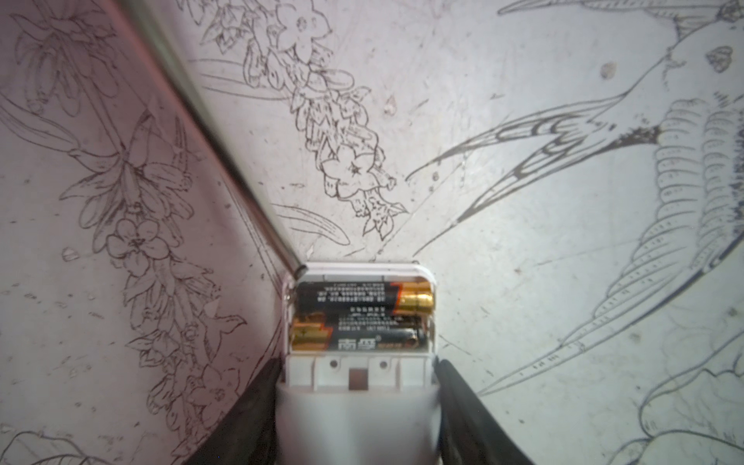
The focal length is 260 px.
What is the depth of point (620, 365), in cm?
9.5
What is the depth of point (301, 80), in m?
0.095
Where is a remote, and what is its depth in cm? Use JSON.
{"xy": [357, 419], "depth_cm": 7.7}
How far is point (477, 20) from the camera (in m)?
0.092
